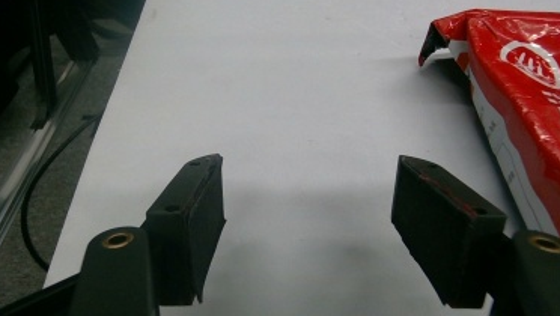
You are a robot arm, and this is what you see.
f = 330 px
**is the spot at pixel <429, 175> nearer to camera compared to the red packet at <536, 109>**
Yes.

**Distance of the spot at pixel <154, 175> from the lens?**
The depth is 0.139 m.

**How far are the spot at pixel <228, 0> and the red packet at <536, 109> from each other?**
Looks like 0.188 m.

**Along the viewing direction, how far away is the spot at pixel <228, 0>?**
Depth: 0.221 m.

